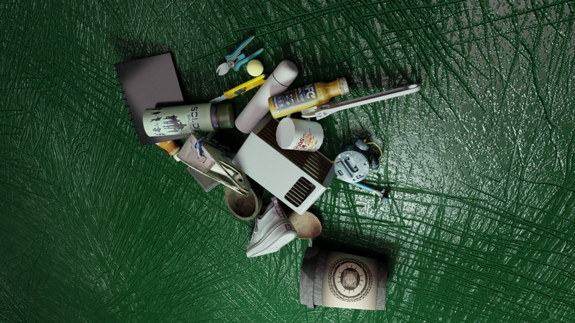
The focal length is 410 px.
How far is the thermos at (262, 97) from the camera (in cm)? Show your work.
Edges: (293, 62), (239, 130)
True span across the line of sight ≈ 21.5 cm
Apparent span = √((293 − 239)² + (130 − 62)²) = 87 px
Depth = focal length × true span ÷ apparent span = 410 × 21.5 ÷ 87 = 101.3 cm
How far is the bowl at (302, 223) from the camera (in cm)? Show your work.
Edges: (289, 221), (320, 221)
True span across the line of sight ≈ 8.8 cm
Apparent span = 320 − 289 = 31 px
Depth = focal length × true span ÷ apparent span = 410 × 8.8 ÷ 31 = 116.4 cm
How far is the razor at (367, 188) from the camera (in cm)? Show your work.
Edges: (348, 182), (384, 203)
True span across the line of sight ≈ 10.9 cm
Apparent span = √((384 − 348)² + (203 − 182)²) = 42 px
Depth = focal length × true span ÷ apparent span = 410 × 10.9 ÷ 42 = 106.4 cm
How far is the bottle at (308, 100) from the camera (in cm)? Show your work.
Edges: (269, 109), (347, 84)
True span across the line of sight ≈ 19.0 cm
Apparent span = √((347 − 269)² + (109 − 84)²) = 82 px
Depth = focal length × true span ÷ apparent span = 410 × 19.0 ÷ 82 = 95.0 cm
